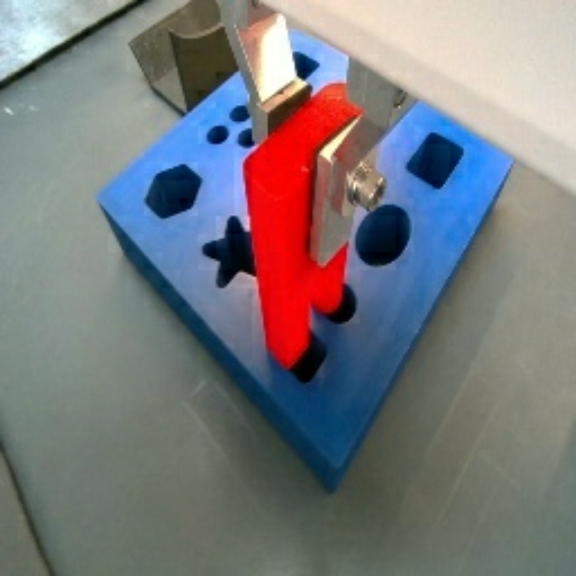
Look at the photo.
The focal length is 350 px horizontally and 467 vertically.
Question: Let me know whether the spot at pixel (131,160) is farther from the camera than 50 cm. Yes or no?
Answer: no

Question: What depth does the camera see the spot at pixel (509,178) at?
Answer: Relative to the camera, the spot at pixel (509,178) sits at a depth of 31.5 cm.

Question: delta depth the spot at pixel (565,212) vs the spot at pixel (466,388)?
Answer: Along the depth axis, the spot at pixel (565,212) lies beyond the spot at pixel (466,388) by 5.7 cm.

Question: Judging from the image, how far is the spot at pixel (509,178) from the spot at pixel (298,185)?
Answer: Taking depth into account, the spot at pixel (509,178) and the spot at pixel (298,185) are 28.6 cm apart.

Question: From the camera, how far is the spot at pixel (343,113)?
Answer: Looking through the camera, the spot at pixel (343,113) is about 13.2 cm away.

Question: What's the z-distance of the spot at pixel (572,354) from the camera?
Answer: In this image, the depth of the spot at pixel (572,354) is roughly 24.3 cm.

